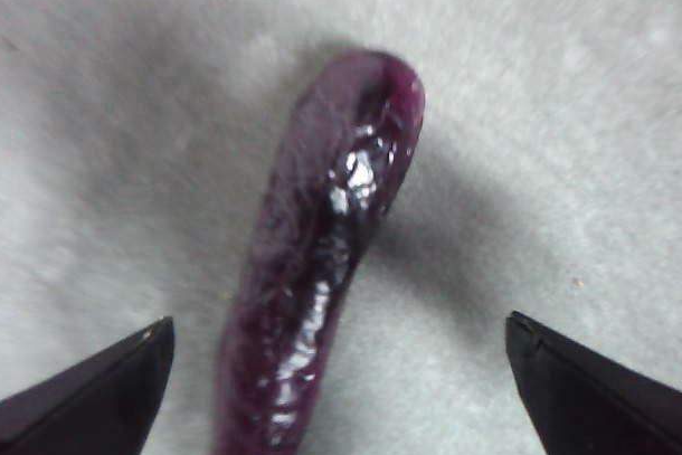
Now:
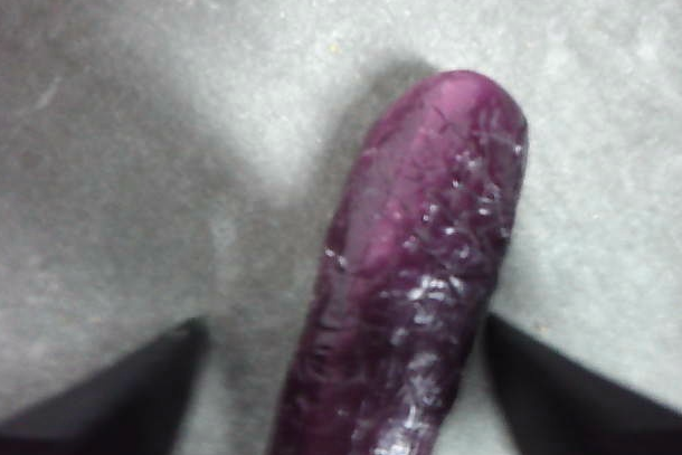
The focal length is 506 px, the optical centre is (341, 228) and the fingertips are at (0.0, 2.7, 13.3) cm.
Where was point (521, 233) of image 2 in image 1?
[554, 204]
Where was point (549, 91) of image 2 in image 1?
[569, 82]
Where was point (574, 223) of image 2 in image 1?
[602, 191]
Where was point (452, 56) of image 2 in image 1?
[480, 66]
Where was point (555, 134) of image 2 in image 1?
[577, 119]
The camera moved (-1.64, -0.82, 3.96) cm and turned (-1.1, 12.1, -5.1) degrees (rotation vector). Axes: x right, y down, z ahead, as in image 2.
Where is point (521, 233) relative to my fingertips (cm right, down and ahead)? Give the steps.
In image 1: (554, 204)
Lens distortion: small
With the camera's turn undone = (554, 204) rotated by (1.1, -12.1, 5.1) degrees = (439, 209)
Shift in x = 439 - 521 = -82 px
Pixels from centre = 439 - 341 = 98 px
Depth = (focal length * move right - pixels from centre * move ahead) / shift = (506 * (-1.64) - 98 * 3.96) / (-82) = (-829.84 - 388.08) / (-82) = -1217.92 / (-82) = 14.9 cm
Right of the camera = (x - centre x) * depth / focal length = (521 - 341) * 14.9 / 506 = 5.3 cm
Down from the camera = (y - centre y) * depth / focal length = (233 - 228) * 14.9 / 506 = 0.1 cm
Offset = (right, down, depth) - fingertips = (5.3, 0.1, 14.9) - (0.0, 2.7, 13.3) = (5.3, -2.6, 1.6) cm
Would the fingertips close on that exact spot? no
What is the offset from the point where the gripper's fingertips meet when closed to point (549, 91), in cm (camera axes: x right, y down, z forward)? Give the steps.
In image 1: (569, 82)
Lens distortion: small
With the camera's turn undone = (569, 82) rotated by (1.1, -12.1, 5.1) degrees = (462, 97)
Shift in x = 462 - 549 = -87 px
Pixels from centre = 462 - 341 = 121 px
Depth = (focal length * move right - pixels from centre * move ahead) / shift = (506 * (-1.64) - 121 * 3.96) / (-87) = (-829.84 - 479.16) / (-87) = -1309 / (-87) = 15.0 cm
Right of the camera = (x - centre x) * depth / focal length = (549 - 341) * 15.0 / 506 = 6.2 cm
Down from the camera = (y - centre y) * depth / focal length = (91 - 228) * 15.0 / 506 = -4.1 cm
Offset = (right, down, depth) - fingertips = (6.2, -4.1, 15.0) - (0.0, 2.7, 13.3) = (6.2, -6.8, 1.7) cm
Would the fingertips close on that exact spot? no
